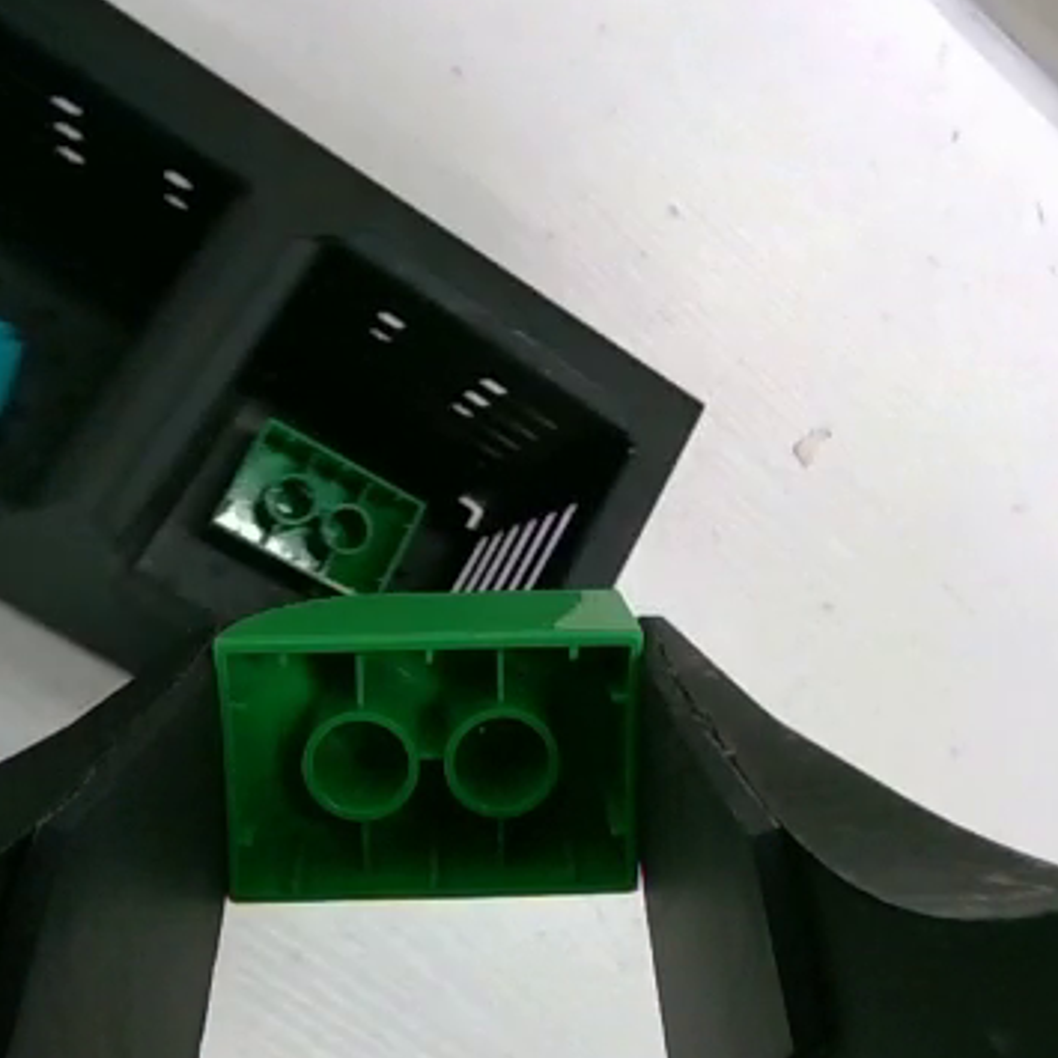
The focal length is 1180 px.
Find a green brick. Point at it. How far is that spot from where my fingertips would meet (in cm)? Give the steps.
Where the fingertips would meet: pixel (438, 649), depth ≈ 14.9 cm
Green brick: pixel (424, 743), depth ≈ 12.8 cm
Forward = object depth - fingertip depth = 12.8 - 14.9 = -2.1 cm
Right of the fingertips ≈ -0.1 cm
Down from the fingertips ≈ 0.7 cm
Straight-line distance = sqrt(forward^2 + right^2 + down^2) = sqrt((-2.1)^2 + (-0.1)^2 + 0.7^2) = 2.2 cm
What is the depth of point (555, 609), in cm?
13.8
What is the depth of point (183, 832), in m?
0.083
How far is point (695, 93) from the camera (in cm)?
41.3
